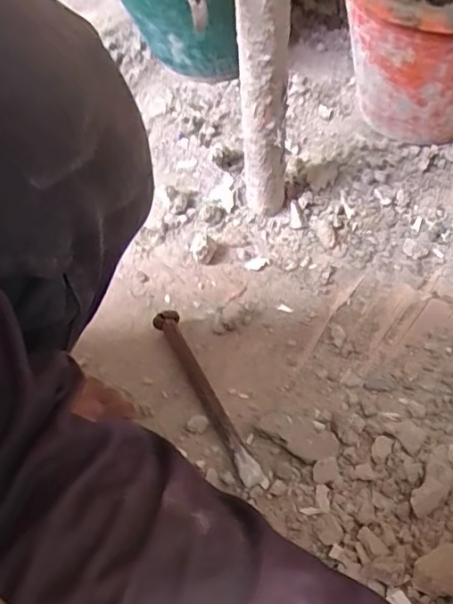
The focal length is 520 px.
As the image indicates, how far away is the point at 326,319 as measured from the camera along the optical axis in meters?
0.584

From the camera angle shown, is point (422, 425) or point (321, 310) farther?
point (321, 310)

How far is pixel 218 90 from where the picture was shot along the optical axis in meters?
0.801

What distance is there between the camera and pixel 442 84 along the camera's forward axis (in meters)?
0.603

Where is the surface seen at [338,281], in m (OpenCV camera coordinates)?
(0.130, -0.020, 0.609)

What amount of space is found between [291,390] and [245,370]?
53 mm

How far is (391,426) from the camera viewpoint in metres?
0.490

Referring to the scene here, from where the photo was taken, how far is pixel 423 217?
0.636 m

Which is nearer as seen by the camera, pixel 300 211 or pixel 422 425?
pixel 422 425

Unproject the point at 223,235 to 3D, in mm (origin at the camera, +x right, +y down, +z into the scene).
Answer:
(2, -69, 667)

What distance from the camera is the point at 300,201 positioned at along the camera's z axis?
2.189 feet

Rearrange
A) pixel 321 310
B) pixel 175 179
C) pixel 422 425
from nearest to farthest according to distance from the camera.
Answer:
pixel 422 425 → pixel 321 310 → pixel 175 179

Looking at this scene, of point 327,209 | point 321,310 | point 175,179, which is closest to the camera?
point 321,310

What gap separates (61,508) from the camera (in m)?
0.212

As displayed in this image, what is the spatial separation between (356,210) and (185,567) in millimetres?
530

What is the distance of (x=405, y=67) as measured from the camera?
608 mm

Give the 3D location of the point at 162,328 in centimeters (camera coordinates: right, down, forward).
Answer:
(-6.3, 3.4, 58.8)

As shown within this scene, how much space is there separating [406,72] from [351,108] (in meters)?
0.139

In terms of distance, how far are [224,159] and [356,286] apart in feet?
0.769

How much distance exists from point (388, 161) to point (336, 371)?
0.928ft

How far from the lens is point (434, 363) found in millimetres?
534

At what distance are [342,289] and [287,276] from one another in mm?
66

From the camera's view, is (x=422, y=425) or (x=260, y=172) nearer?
(x=422, y=425)
